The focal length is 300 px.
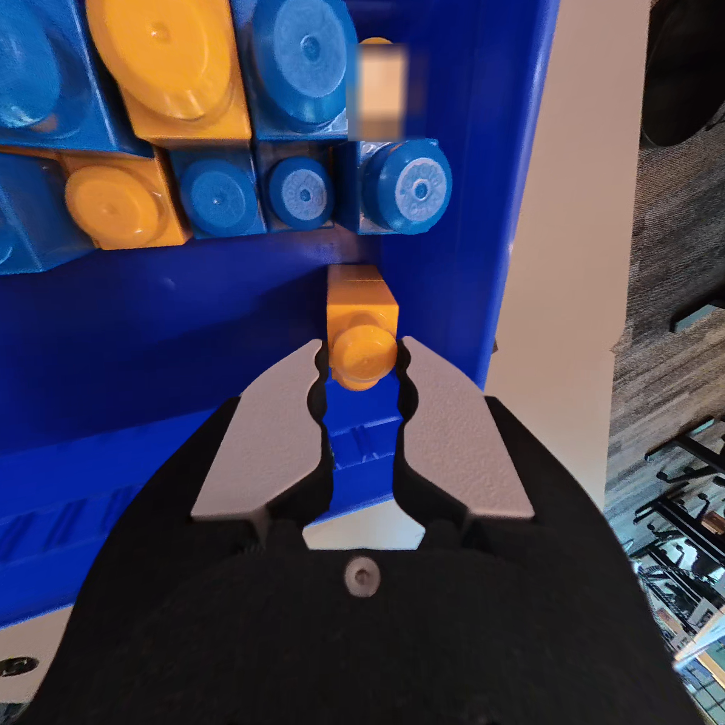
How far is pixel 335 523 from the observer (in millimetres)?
345

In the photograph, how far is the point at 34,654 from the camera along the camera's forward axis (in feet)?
0.970

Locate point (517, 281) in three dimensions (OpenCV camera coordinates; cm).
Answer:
(12.7, -6.7, 24.9)

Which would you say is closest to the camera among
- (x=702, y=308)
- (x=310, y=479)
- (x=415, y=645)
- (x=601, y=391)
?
(x=415, y=645)

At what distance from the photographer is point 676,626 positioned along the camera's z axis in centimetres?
348.8

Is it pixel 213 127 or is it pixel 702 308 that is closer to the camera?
pixel 213 127

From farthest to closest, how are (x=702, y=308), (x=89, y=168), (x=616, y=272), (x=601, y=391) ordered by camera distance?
1. (x=702, y=308)
2. (x=601, y=391)
3. (x=616, y=272)
4. (x=89, y=168)

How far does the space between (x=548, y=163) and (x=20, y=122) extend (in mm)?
258

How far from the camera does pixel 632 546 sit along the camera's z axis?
3.324m

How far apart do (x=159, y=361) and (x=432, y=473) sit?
19.2 cm

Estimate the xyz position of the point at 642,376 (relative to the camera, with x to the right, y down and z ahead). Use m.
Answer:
(1.575, 0.080, 1.711)

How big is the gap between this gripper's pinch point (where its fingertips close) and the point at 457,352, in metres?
0.047

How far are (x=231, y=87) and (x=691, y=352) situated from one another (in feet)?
8.344

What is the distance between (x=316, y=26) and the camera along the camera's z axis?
2.81 inches

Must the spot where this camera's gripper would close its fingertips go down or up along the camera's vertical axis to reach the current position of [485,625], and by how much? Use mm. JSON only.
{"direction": "down", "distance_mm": 47}

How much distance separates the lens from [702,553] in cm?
278.2

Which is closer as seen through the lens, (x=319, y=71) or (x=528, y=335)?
(x=319, y=71)

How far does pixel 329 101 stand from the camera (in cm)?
8.0

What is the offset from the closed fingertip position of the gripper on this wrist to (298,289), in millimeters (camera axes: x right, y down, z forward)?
(-42, -39, 52)

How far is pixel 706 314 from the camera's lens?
4.984 ft

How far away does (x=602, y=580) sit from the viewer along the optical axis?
52 millimetres

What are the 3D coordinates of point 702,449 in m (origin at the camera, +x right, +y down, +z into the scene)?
(2.360, 0.605, 2.113)

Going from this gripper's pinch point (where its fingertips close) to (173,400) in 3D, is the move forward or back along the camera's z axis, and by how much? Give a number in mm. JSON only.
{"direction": "forward", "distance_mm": 65}

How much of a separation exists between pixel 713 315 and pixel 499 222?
7.756 ft

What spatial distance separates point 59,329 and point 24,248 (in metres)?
0.104

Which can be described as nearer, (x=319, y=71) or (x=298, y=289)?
(x=319, y=71)

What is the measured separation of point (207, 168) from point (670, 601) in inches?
220.19
